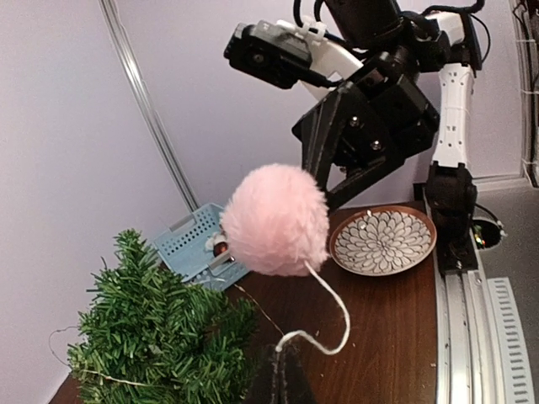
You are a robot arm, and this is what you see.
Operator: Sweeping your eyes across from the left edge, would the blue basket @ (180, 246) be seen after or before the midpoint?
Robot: before
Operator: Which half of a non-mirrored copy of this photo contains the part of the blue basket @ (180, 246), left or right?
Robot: left
